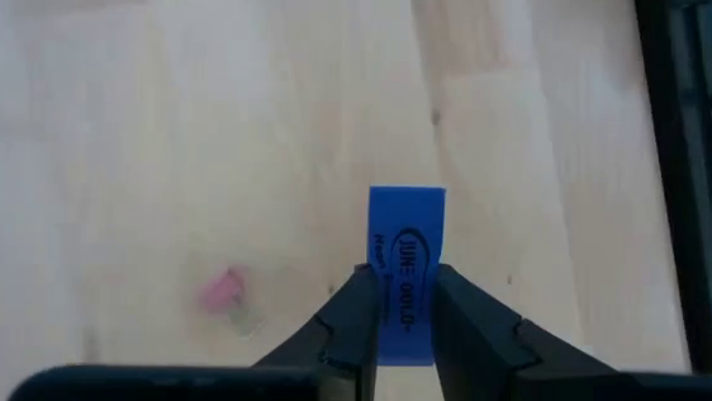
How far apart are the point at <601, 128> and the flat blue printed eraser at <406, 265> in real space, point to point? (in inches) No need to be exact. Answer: I get 5 in.
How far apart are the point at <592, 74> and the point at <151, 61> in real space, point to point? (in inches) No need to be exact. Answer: I get 7 in.
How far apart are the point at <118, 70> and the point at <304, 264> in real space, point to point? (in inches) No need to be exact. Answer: I get 4 in.
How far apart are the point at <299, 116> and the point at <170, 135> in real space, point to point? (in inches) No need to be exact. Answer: I get 2 in.
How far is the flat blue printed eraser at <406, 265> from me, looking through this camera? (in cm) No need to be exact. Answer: Estimated at 10 cm.
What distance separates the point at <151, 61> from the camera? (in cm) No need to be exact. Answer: The point at <151, 61> sits about 15 cm away.
